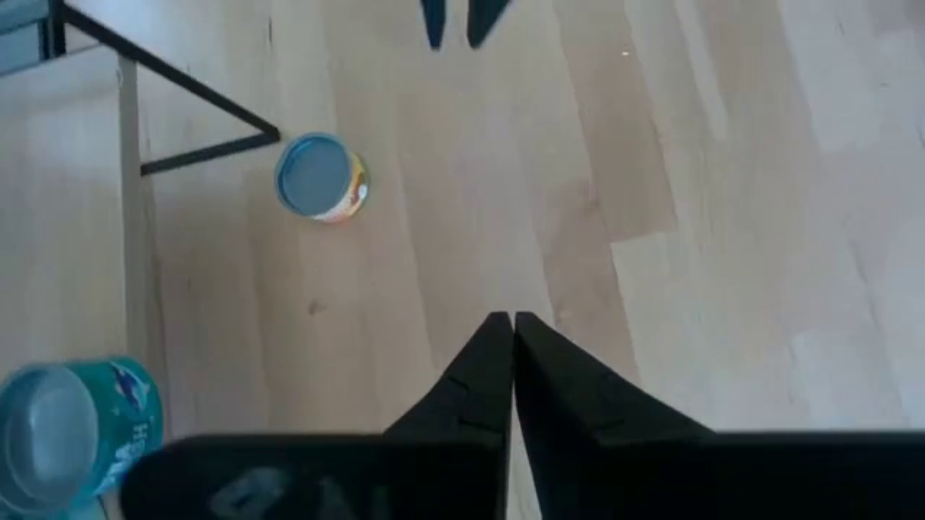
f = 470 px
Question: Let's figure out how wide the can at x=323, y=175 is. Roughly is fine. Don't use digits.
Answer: seven centimetres

